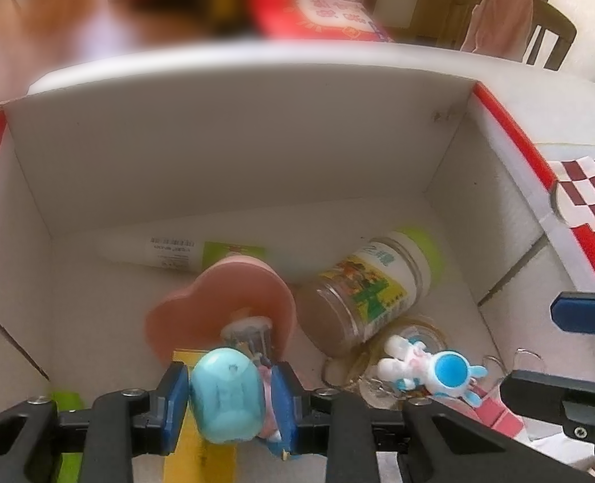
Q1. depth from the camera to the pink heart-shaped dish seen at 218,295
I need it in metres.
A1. 0.190

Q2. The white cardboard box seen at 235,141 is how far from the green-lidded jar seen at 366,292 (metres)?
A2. 0.110

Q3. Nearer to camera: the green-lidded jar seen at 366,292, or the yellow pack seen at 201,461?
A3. yellow pack

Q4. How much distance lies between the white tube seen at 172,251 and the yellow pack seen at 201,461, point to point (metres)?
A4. 0.122

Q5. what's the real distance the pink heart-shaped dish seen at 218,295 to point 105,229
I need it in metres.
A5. 0.111

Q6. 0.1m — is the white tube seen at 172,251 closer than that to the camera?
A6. nope

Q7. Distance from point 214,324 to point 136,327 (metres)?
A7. 0.054

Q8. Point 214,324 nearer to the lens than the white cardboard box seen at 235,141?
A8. yep

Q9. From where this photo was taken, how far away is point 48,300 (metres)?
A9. 0.211

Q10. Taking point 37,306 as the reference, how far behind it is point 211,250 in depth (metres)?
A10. 0.047

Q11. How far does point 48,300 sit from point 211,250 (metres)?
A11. 0.100

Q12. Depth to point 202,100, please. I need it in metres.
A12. 0.209

